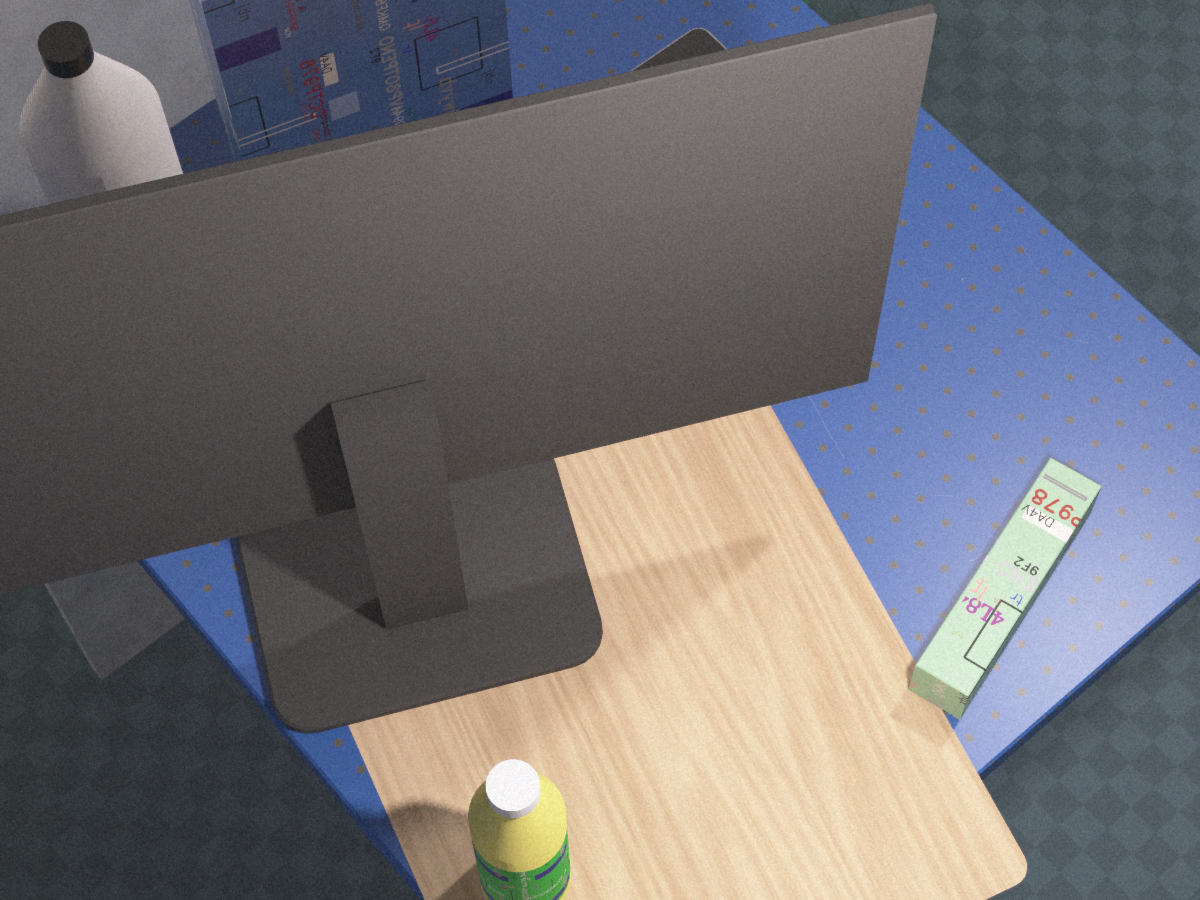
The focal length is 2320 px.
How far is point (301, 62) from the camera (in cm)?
153.0
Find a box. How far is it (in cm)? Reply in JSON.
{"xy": [1004, 588], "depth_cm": 148.9}
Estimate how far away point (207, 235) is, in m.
1.117
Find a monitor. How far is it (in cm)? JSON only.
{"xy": [444, 348], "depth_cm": 127.1}
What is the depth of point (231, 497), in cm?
135.7
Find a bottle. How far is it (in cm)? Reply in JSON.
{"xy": [520, 835], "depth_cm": 131.4}
